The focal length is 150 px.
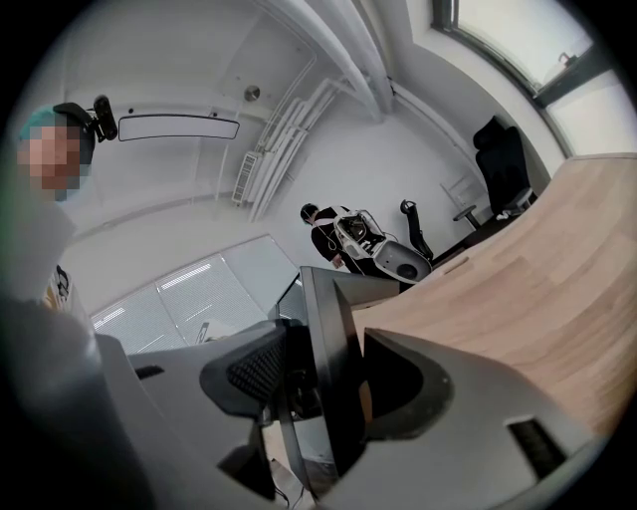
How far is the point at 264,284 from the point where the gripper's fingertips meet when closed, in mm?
2510

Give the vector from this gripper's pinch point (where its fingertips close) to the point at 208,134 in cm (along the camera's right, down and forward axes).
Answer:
(-116.4, -130.6, 98.7)

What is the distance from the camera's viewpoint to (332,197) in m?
2.320

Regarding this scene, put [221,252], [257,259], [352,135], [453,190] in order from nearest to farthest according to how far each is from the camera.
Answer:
[453,190], [352,135], [221,252], [257,259]

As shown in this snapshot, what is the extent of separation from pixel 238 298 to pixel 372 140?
2.945 meters

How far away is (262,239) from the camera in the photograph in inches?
112.20

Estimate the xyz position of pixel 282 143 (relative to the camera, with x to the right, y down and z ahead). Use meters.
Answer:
(-0.565, -1.616, 1.856)

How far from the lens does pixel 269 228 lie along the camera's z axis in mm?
3044

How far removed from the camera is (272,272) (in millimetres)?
2606

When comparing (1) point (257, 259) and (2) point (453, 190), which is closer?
(2) point (453, 190)

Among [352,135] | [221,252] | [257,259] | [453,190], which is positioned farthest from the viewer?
[257,259]

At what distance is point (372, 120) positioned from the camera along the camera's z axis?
159.6 cm

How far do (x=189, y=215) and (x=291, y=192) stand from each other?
1908 millimetres

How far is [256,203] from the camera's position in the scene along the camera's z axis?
2540mm

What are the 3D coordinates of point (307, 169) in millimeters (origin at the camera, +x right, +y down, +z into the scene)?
(-242, -1471, 2379)

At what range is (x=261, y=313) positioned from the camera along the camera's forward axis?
6.920 ft

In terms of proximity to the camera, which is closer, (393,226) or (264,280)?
(393,226)

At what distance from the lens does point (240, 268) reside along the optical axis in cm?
228.8

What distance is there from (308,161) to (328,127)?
663 mm

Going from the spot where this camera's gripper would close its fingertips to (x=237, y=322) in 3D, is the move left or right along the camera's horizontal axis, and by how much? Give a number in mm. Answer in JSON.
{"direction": "left", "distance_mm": 1150}

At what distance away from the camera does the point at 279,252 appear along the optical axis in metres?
2.934

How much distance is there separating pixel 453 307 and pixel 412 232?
1.581 meters

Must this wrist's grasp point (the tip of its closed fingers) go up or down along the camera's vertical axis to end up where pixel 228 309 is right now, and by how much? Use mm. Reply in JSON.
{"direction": "down", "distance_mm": 700}

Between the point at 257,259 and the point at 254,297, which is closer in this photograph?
the point at 254,297

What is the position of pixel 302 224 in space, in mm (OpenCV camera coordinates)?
(-361, -583, 2802)

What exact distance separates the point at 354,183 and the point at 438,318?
213.6cm

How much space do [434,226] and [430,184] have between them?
21.36 inches
